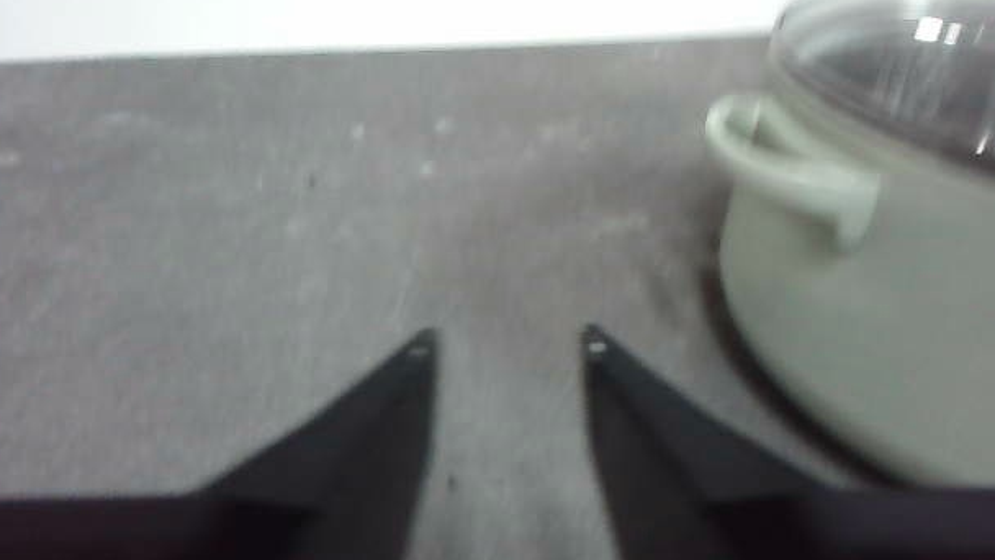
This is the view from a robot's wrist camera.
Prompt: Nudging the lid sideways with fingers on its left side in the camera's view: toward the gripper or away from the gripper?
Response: away from the gripper

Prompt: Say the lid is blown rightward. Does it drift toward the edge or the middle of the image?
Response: the edge

